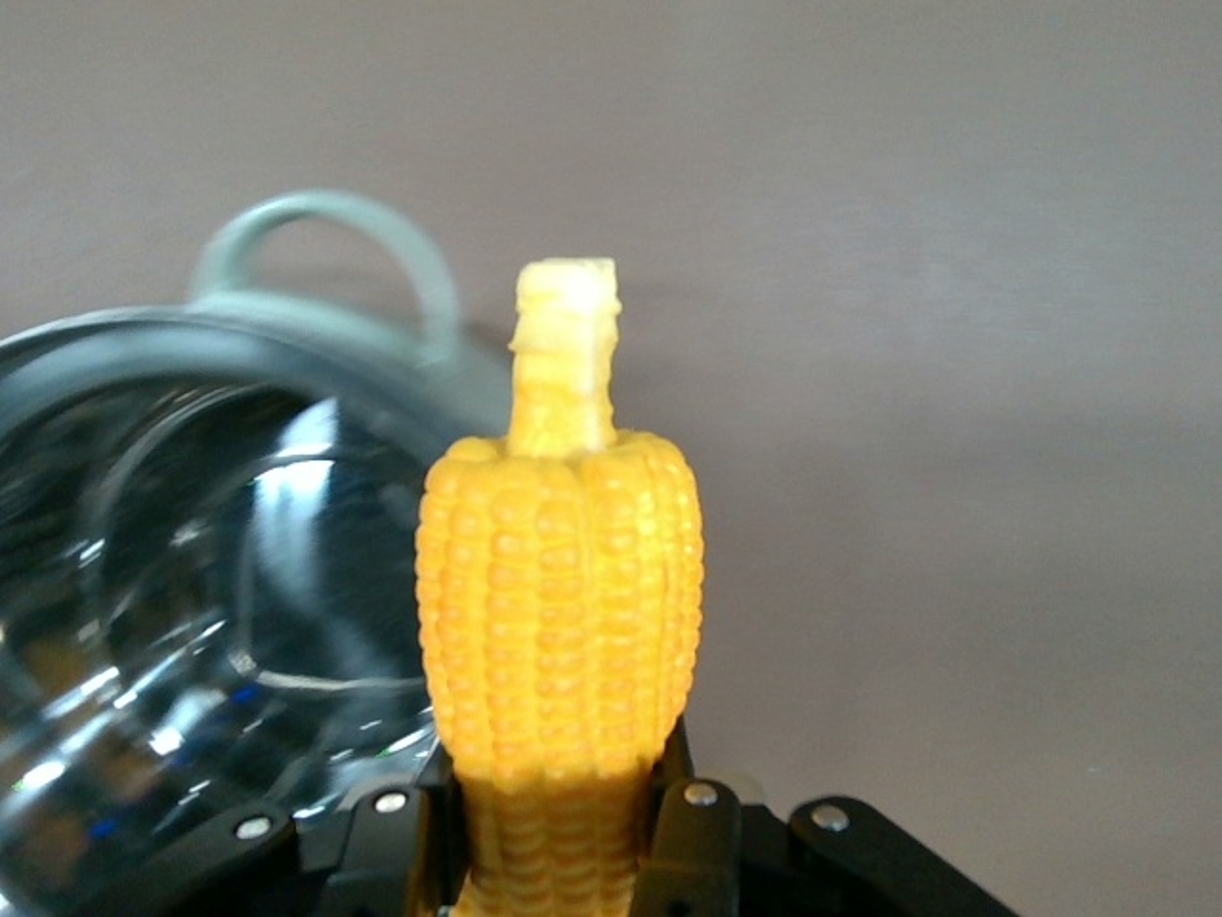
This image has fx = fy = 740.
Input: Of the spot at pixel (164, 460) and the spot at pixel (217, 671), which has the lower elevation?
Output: Of the spot at pixel (164, 460) and the spot at pixel (217, 671), the spot at pixel (217, 671) is lower.
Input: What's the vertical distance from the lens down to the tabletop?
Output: The camera is 33.0 cm above the tabletop.
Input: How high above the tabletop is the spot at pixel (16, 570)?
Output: Relative to the tabletop, the height of the spot at pixel (16, 570) is 8.1 cm.
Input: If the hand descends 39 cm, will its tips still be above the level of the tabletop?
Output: No
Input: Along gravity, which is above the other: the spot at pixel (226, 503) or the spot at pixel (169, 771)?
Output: The one that's higher is the spot at pixel (169, 771).
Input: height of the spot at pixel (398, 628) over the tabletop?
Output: The spot at pixel (398, 628) is 3.0 cm above the tabletop.
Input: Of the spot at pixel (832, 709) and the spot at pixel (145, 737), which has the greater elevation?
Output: Of the spot at pixel (832, 709) and the spot at pixel (145, 737), the spot at pixel (145, 737) is higher.
